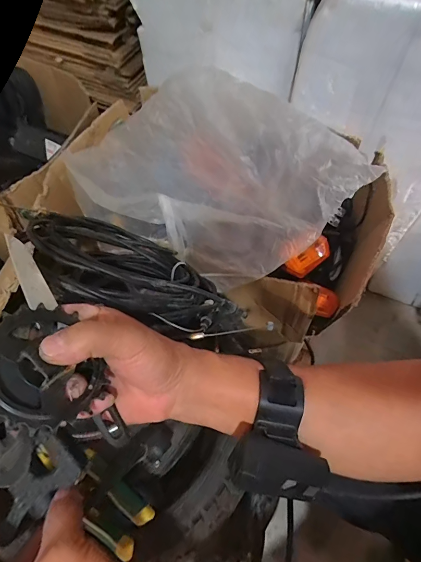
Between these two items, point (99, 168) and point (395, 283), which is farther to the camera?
point (395, 283)

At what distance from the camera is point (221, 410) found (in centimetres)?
27.1

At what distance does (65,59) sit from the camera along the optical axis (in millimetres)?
700

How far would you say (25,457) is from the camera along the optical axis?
0.201 meters

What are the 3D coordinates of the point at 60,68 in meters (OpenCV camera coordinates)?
(-0.314, -0.446, 0.717)

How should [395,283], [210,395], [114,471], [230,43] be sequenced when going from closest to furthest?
[210,395] → [114,471] → [230,43] → [395,283]

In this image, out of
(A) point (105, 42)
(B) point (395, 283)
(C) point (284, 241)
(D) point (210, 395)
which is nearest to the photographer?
(D) point (210, 395)

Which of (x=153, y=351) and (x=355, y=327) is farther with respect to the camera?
(x=355, y=327)

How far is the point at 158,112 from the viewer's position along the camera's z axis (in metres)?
0.520

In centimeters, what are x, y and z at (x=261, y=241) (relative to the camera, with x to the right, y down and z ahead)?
(6.7, -5.2, 44.4)

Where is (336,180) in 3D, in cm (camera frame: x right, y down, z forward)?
(15.8, -12.6, 42.9)

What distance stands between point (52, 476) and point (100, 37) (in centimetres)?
70.2

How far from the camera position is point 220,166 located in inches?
20.40

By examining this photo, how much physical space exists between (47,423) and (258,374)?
0.157 m

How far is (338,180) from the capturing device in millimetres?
428

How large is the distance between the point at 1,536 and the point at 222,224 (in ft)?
1.243

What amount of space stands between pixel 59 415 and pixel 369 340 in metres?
0.870

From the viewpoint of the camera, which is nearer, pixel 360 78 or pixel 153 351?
pixel 153 351

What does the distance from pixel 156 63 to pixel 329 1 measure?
29.8 centimetres

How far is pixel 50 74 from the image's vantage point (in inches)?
29.07

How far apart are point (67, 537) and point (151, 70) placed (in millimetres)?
685

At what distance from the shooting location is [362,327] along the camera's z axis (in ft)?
3.030

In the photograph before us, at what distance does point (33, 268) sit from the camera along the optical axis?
260 mm
